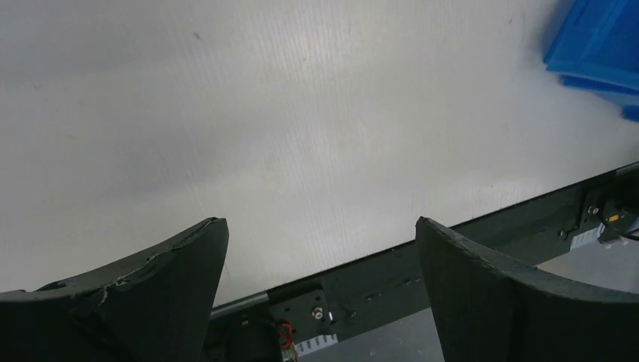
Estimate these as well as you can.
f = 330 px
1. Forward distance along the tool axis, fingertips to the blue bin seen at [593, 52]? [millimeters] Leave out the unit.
207
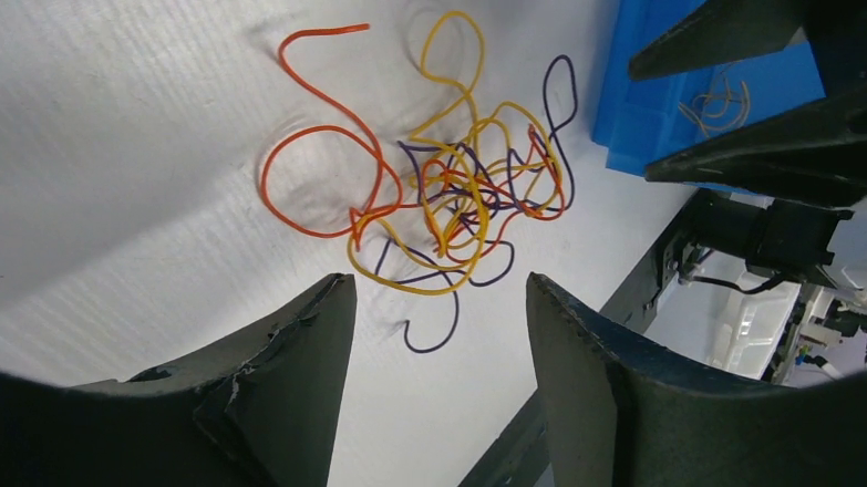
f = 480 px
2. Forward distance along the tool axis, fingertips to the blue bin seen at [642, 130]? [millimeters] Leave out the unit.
154
